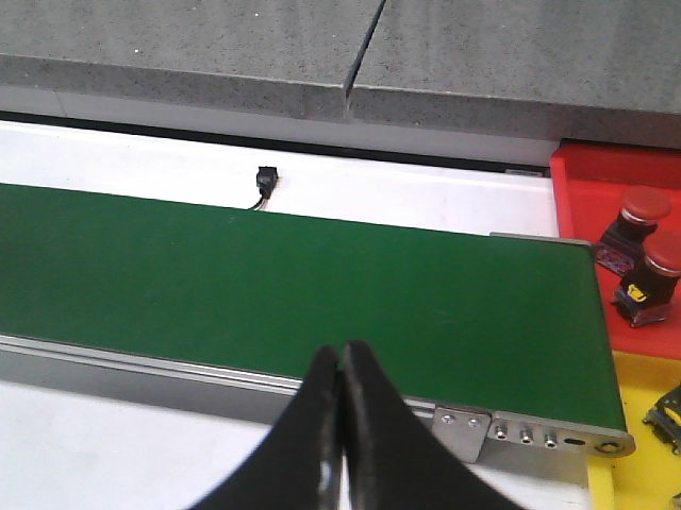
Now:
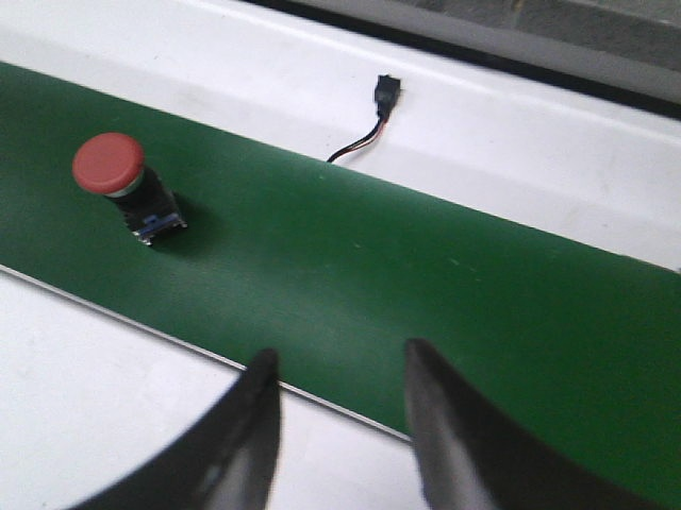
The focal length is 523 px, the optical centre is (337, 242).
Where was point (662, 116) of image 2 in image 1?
[475, 171]
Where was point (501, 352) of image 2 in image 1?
[368, 308]
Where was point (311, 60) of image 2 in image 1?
[202, 165]
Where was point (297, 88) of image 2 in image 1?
[192, 184]
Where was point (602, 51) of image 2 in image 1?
[415, 124]
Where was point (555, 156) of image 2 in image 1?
[402, 204]
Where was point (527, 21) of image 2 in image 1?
[360, 110]
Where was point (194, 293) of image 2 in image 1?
[97, 310]
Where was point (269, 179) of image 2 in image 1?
[165, 222]
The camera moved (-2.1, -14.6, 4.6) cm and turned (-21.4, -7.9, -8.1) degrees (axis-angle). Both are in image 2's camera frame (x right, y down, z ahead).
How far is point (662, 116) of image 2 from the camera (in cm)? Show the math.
In image 1: (475, 171)
Lens distortion: small
Corrected for the turn = (475, 171) rotated by (21.4, 7.9, 8.1) degrees = (606, -28)
Shift in y = -28 − 116 = -144 px
Pixels from centre = -28 − 242 = -270 px
Depth = (focal length × move down − pixels from centre × move ahead) ÷ shift = (523 × (-14.6) − (-270) × 4.6) ÷ (-144) = (-7635.8 − (-1242)) ÷ (-144) = -6393.8 ÷ (-144) = 44.4 cm
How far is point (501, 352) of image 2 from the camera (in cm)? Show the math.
In image 1: (368, 308)
Lens distortion: small
Corrected for the turn = (368, 308) rotated by (21.4, 7.9, 8.1) degrees = (448, 119)
Shift in y = 119 − 352 = -233 px
Pixels from centre = 119 − 242 = -123 px
Depth = (focal length × move down − pixels from centre × move ahead) ÷ shift = (523 × (-14.6) − (-123) × 4.6) ÷ (-233) = (-7635.8 − (-565.8)) ÷ (-233) = -7070 ÷ (-233) = 30.3 cm
